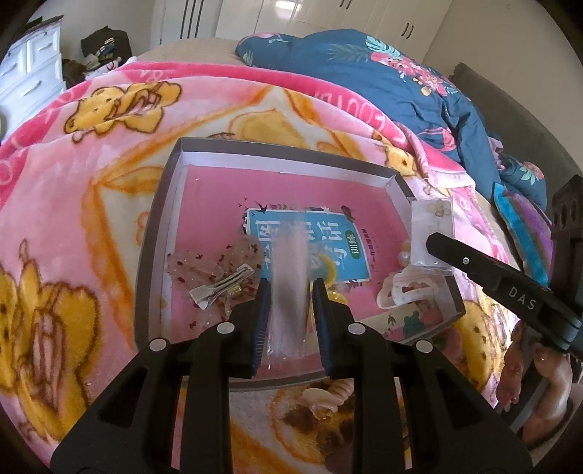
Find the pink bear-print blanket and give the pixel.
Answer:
(73,190)

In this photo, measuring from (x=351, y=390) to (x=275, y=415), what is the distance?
0.06 m

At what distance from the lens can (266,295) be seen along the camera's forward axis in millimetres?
97

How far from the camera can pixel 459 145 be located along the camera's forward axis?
0.48 metres

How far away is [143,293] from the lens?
11.9 cm

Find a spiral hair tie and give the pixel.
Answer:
(328, 397)

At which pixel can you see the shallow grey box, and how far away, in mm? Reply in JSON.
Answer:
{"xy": [157, 233], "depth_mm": 155}

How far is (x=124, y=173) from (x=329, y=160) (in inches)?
9.86

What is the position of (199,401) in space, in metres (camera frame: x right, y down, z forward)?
(-0.025, 0.045, 0.044)

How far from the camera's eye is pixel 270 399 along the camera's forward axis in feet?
0.43

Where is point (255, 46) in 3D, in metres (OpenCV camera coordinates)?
(-0.113, -0.592, 0.527)

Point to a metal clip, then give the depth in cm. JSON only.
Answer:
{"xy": [224, 283], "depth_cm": 14.3}

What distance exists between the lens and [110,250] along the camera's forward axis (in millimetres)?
150

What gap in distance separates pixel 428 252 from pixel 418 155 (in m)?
0.33

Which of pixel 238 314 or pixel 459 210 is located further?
pixel 459 210

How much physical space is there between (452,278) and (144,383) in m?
0.29

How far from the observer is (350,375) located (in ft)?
0.21

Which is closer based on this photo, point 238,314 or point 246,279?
point 238,314

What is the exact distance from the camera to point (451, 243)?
14.0 centimetres

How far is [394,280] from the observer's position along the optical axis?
0.635 feet

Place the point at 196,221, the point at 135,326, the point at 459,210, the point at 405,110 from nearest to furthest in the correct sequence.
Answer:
the point at 135,326
the point at 196,221
the point at 459,210
the point at 405,110
